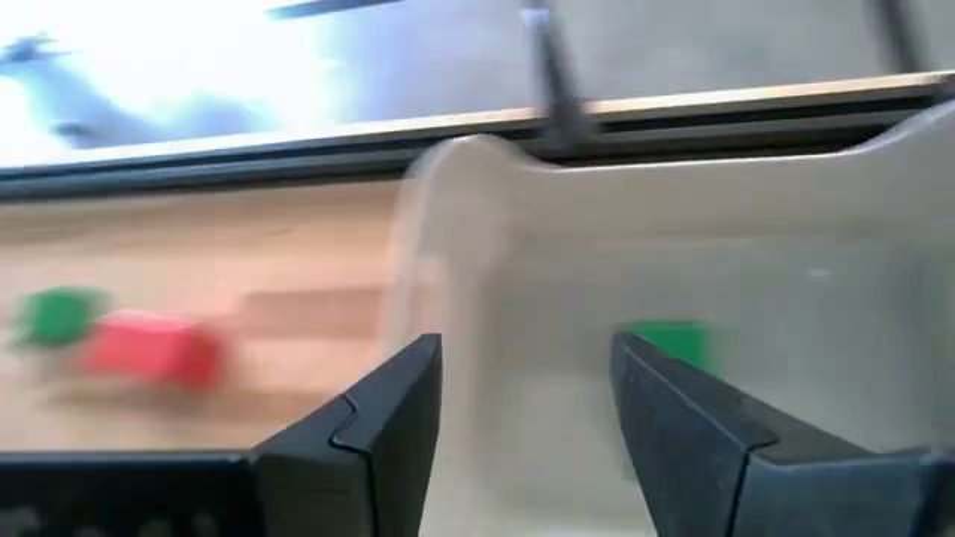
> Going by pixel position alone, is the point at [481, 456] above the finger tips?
No
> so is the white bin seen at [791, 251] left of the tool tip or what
No
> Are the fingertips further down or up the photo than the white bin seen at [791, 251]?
Down
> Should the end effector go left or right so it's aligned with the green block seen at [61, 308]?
Left
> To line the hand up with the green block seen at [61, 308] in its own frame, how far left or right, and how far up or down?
10.8 inches left / 2.8 inches down
